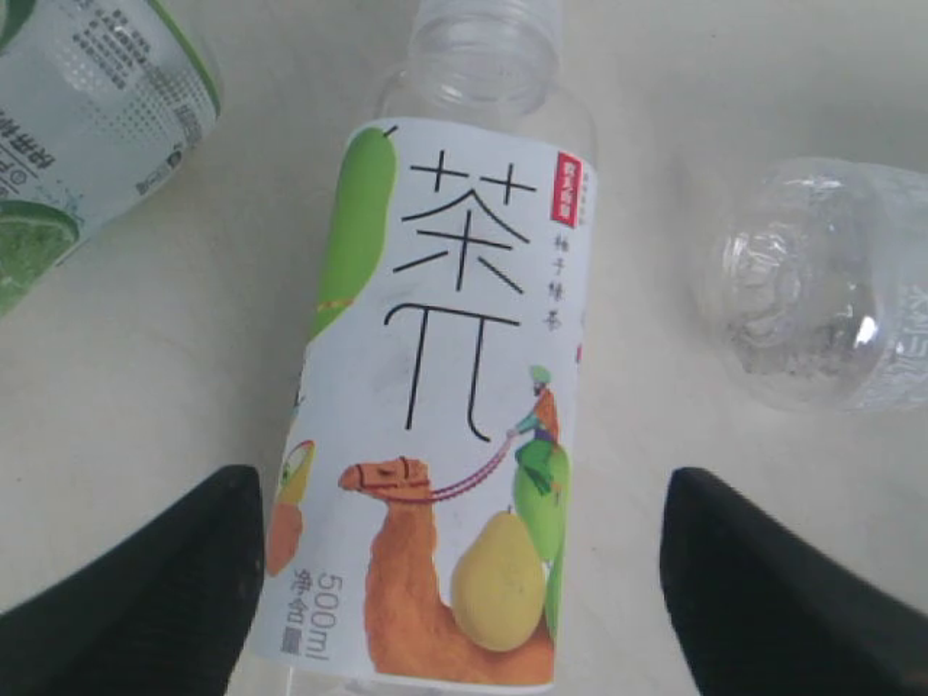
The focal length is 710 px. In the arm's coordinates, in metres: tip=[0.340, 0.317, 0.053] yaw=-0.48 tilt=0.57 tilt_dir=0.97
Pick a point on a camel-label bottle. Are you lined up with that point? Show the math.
Camel-label bottle: pixel (451, 421)
Going straight down, the gripper lands at: (462, 515)
Offset right in the picture ≈ -0.002 m
Offset up in the picture ≈ 0.017 m
Picture right, in the arm's axes = (cos(yaw), sin(yaw)) = (cos(-0.48), sin(-0.48)) = (0.887, -0.462)
Picture up, in the arm's axes = (-sin(yaw), cos(yaw)) = (0.462, 0.887)
Move = offset right × picture right + offset up × picture up = -0.002 × (0.887, -0.462) + 0.017 × (0.462, 0.887) = (0.006, 0.016) m
Target = tip + move = (0.340, 0.317) + (0.006, 0.016) = (0.346, 0.333) m
Length of the move = √(0.006² + 0.016²) = 0.017 m
Lined up (within 0.02 m)? 0.017 < 0.02, so yes
